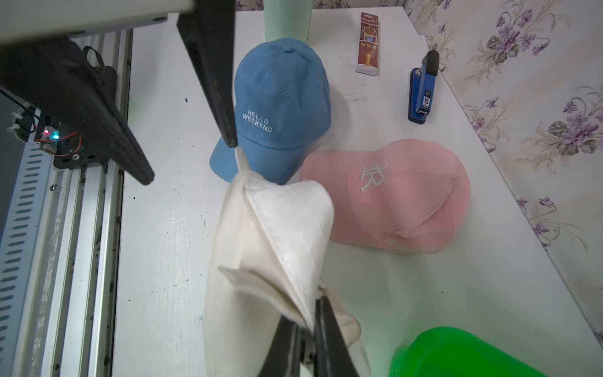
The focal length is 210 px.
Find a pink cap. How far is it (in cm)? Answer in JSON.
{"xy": [399, 190], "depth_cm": 28.9}
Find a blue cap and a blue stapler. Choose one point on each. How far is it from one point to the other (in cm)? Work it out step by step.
Blue cap: pixel (281, 85), depth ≈ 30.6 cm
Blue stapler: pixel (424, 75), depth ≈ 46.2 cm
Offset across the image ≈ 30.9 cm
Depth offset = 46.2 − 30.6 = 15.6 cm
Straight-line distance = √(offset across the image² + depth offset²) = √(30.9² + 15.6²) = 34.6 cm
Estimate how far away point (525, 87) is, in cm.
41.4
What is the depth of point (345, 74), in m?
0.492
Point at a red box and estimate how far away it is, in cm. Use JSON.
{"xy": [367, 66], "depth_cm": 49.0}
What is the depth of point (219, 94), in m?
0.116
